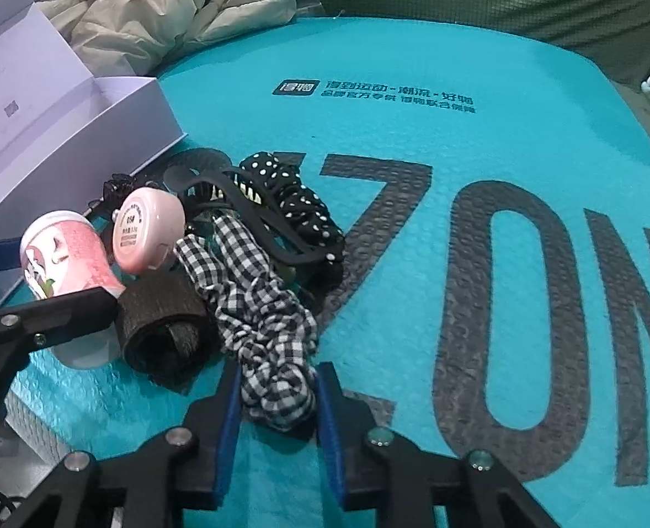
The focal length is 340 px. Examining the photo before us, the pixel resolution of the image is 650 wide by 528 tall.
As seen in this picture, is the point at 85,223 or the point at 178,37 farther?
the point at 178,37

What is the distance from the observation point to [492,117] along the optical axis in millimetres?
247

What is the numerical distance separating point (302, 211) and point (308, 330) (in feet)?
0.210

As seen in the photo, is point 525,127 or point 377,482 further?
point 525,127

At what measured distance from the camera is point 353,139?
0.235 m

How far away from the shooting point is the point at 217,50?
1.404ft

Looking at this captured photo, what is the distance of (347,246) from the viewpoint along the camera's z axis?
0.178 metres

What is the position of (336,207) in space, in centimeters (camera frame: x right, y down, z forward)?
(0.7, -3.3, 19.5)

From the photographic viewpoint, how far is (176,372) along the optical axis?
0.139 metres

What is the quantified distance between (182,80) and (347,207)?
0.330 metres

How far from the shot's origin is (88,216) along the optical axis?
209mm

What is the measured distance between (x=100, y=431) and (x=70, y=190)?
6.77 inches

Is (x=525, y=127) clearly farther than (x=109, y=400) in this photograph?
Yes

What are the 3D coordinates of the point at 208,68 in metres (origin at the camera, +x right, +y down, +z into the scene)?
(-0.143, -0.261, 0.376)

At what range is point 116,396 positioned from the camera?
0.132 metres

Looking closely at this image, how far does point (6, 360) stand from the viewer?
6.5cm

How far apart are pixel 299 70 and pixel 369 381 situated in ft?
1.069
